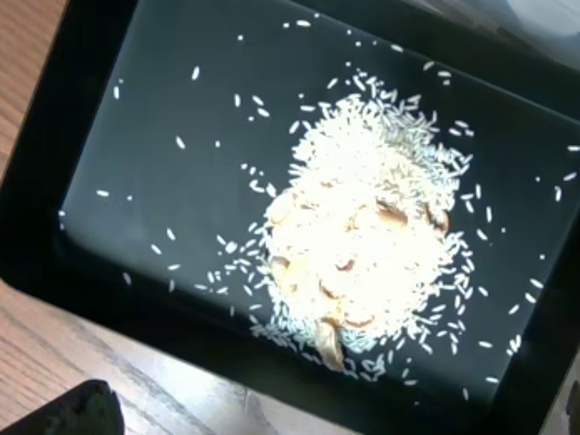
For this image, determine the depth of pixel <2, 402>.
Depth: 0.312m.
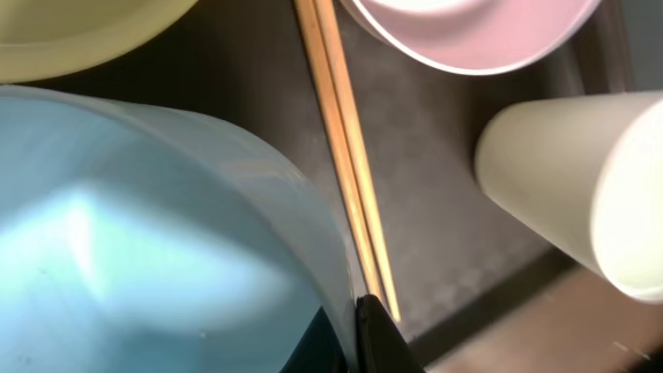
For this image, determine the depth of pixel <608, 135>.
Depth: 0.116m.
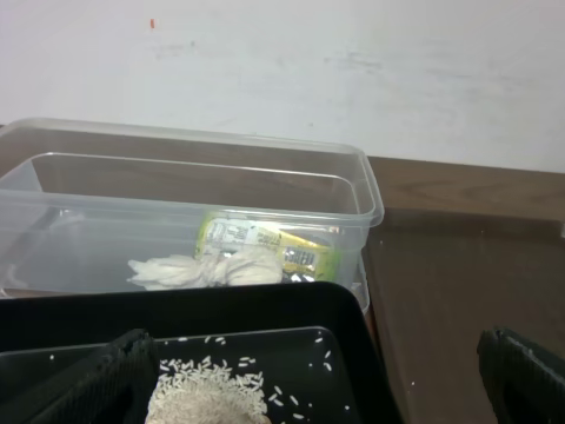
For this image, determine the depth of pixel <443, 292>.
Depth: 0.349m.
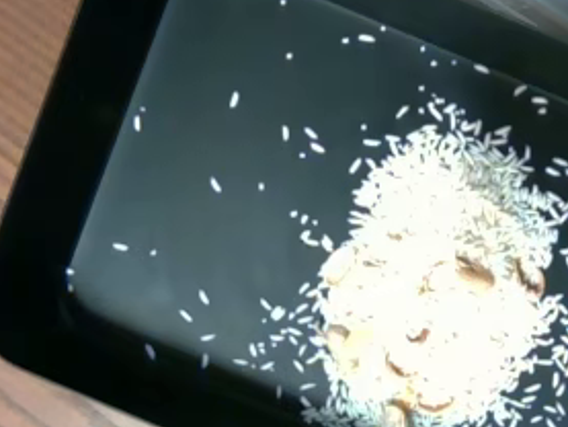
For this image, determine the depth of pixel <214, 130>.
Depth: 0.294m.
